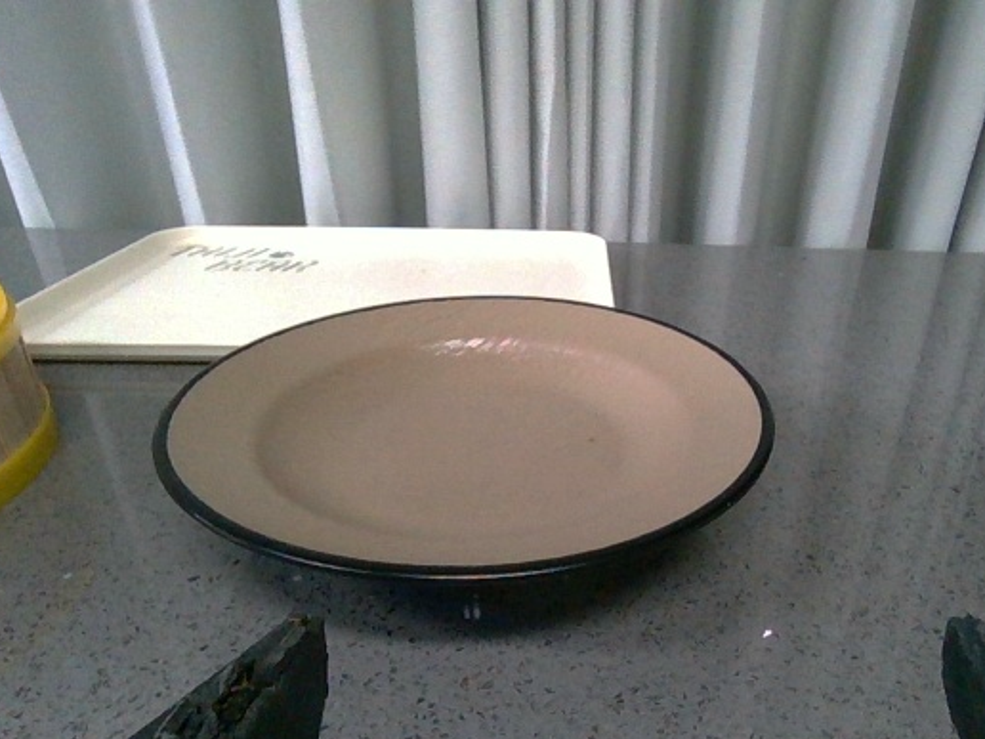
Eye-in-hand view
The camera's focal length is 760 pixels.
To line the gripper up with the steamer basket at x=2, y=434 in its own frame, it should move 9 inches to the left and 3 inches down.
